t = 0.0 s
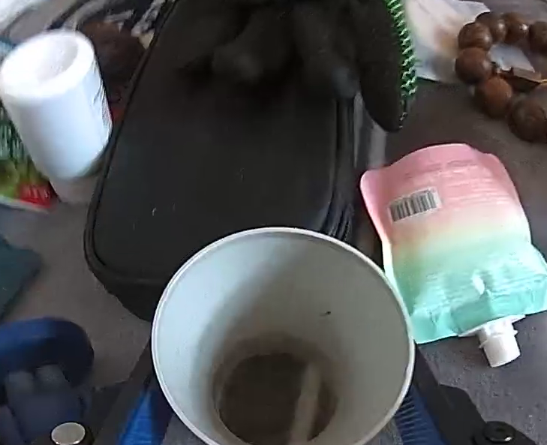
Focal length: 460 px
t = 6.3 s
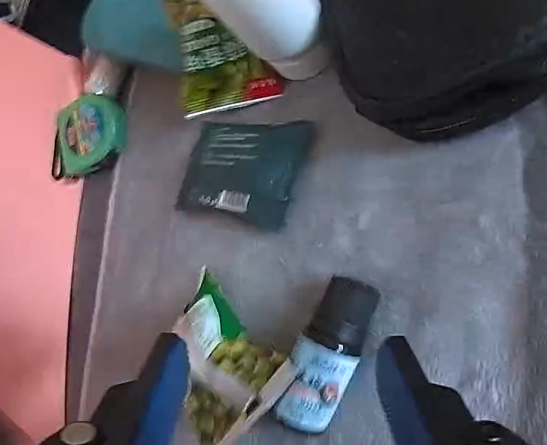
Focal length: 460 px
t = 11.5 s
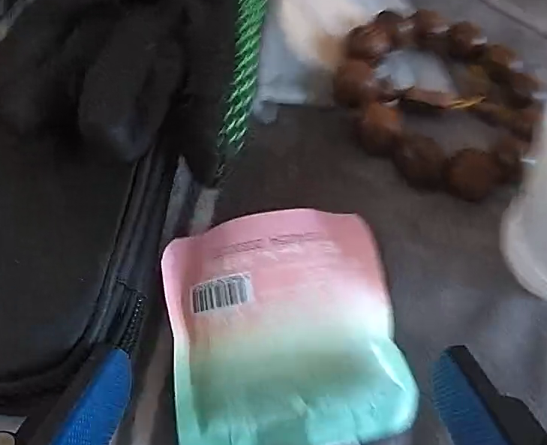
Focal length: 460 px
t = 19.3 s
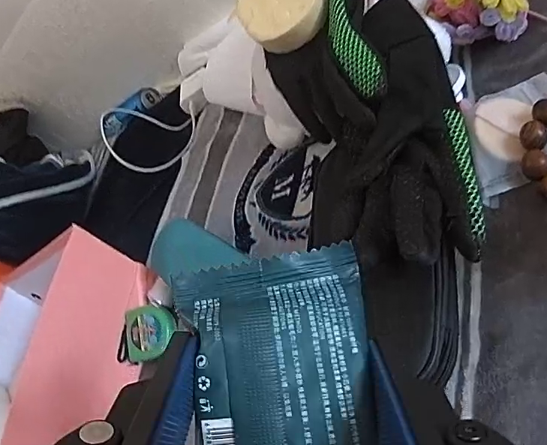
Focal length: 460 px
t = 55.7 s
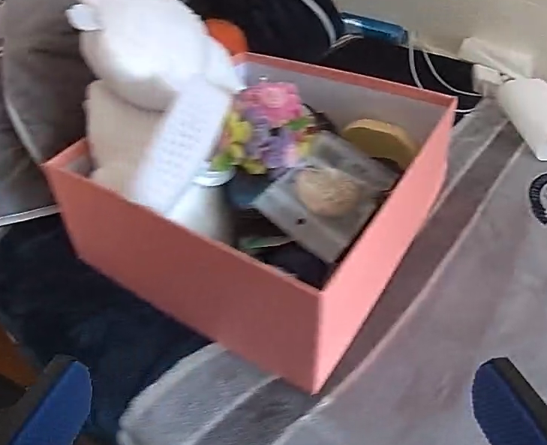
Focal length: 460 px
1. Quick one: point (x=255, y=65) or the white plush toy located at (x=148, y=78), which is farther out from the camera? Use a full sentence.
Given the white plush toy located at (x=148, y=78) and point (x=255, y=65), the farther one from the lens is point (x=255, y=65).
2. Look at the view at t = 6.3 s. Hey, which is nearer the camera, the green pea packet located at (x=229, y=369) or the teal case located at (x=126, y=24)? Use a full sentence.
Weighing the green pea packet located at (x=229, y=369) against the teal case located at (x=126, y=24) for camera distance, the nearer is the green pea packet.
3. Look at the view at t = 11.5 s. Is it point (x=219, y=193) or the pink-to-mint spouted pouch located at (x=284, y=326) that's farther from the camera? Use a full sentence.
Of point (x=219, y=193) and the pink-to-mint spouted pouch located at (x=284, y=326), the more remote from the camera is point (x=219, y=193).
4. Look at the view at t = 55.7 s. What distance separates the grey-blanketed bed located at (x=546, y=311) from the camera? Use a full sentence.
Looking through the camera, the grey-blanketed bed located at (x=546, y=311) is about 16.6 inches away.
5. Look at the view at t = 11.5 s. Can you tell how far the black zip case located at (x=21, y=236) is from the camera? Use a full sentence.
The distance between the camera and the black zip case located at (x=21, y=236) comes out to 5.0 inches.
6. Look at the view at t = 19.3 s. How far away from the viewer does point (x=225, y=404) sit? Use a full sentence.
The picture puts point (x=225, y=404) at a depth of 4.3 inches.
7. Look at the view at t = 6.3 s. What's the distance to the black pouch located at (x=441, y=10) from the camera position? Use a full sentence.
Measured from the camera, the black pouch located at (x=441, y=10) is 5.7 inches away.
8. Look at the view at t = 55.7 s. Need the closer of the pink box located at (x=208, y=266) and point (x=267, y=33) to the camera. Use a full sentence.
Weighing the pink box located at (x=208, y=266) against point (x=267, y=33) for camera distance, the nearer is the pink box located at (x=208, y=266).
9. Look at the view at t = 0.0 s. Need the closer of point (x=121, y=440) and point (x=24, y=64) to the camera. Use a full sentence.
Comparing point (x=121, y=440) with point (x=24, y=64), the nearer to the camera is point (x=121, y=440).
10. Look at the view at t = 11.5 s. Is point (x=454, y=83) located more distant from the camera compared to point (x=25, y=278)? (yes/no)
Yes
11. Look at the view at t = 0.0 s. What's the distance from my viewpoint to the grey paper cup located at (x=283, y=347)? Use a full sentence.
Seen from the camera, the grey paper cup located at (x=283, y=347) lies at a depth of 6.0 inches.
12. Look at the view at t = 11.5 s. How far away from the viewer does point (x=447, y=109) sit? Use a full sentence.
Point (x=447, y=109) lies at roughly 6.9 inches from the camera.
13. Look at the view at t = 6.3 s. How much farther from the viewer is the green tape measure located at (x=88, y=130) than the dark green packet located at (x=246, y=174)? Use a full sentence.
The depth of the green tape measure located at (x=88, y=130) exceeds that of the dark green packet located at (x=246, y=174) by 3.7 inches.
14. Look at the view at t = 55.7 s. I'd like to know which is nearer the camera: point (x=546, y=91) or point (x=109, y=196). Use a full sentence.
Comparing point (x=546, y=91) and point (x=109, y=196), the smaller distance from the camera belongs to point (x=109, y=196).
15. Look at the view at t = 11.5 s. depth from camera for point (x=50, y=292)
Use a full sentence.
Relative to the camera, point (x=50, y=292) sits at a depth of 4.7 inches.
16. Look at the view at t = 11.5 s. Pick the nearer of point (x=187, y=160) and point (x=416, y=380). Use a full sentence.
For point (x=187, y=160) versus point (x=416, y=380), closer to the camera is point (x=416, y=380).
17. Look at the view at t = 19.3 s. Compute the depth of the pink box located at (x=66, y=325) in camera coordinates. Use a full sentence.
The pink box located at (x=66, y=325) has a depth from the camera of 16.6 inches.
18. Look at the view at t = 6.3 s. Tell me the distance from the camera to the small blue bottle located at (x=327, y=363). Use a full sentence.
The small blue bottle located at (x=327, y=363) sits 6.2 inches from the camera.
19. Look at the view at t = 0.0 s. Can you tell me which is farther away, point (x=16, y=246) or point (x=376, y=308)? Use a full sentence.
Of the pair point (x=16, y=246) and point (x=376, y=308), the one farther out is point (x=16, y=246).
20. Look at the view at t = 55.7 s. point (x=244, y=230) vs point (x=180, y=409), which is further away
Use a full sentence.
Between point (x=244, y=230) and point (x=180, y=409), the greater distance from the camera belongs to point (x=244, y=230).
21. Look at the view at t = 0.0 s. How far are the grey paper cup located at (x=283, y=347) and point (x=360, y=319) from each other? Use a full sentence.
A straight line from the grey paper cup located at (x=283, y=347) to point (x=360, y=319) would be 1.5 inches long.
